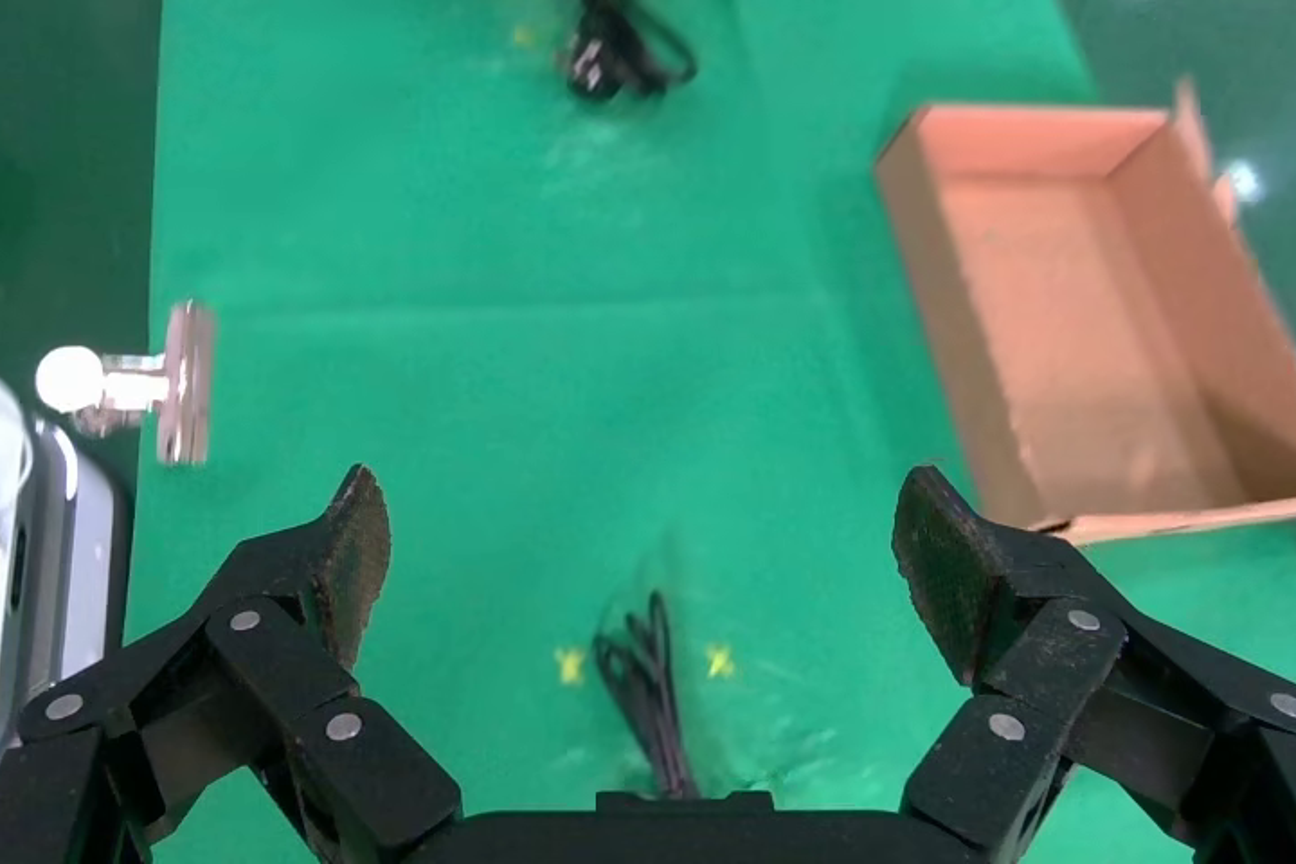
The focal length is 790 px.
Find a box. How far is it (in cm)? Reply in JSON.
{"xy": [942, 324], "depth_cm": 42.9}
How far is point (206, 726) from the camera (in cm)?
9.6
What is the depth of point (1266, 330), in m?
0.427
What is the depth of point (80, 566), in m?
0.747
